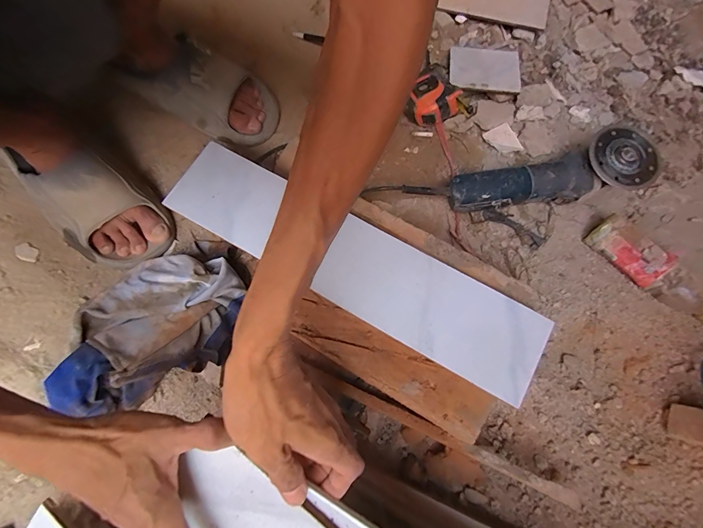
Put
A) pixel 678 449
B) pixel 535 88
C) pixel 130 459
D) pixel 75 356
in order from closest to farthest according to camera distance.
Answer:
pixel 130 459 → pixel 75 356 → pixel 678 449 → pixel 535 88

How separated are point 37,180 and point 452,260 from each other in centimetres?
53.8

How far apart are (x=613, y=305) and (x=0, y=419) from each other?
2.235 feet

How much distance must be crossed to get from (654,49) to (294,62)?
651mm

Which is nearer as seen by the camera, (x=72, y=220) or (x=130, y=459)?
(x=130, y=459)

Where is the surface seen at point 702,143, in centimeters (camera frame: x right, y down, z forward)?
(58.6, -20.1, 55.8)

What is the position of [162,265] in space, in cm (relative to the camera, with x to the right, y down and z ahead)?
(-24.5, 0.1, 43.4)

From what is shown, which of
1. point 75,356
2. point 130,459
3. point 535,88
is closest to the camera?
point 130,459

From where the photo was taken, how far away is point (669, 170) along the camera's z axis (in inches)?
21.96

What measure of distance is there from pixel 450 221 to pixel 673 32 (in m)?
0.570

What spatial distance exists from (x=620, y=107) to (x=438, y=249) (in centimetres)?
46.3

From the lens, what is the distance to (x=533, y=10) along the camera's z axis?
602mm

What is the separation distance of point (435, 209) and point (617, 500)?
0.430 meters

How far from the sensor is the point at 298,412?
23.4 centimetres

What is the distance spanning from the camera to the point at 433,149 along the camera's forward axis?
56.3cm

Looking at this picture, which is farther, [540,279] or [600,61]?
[600,61]

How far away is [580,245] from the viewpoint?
53.9 cm

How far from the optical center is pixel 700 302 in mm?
474

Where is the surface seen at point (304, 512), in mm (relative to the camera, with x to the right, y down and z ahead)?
(-38, 202, 273)

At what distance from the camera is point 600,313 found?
0.489 m

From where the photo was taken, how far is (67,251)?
48.1 cm

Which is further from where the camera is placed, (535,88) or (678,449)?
(535,88)

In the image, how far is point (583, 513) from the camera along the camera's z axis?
0.392 m
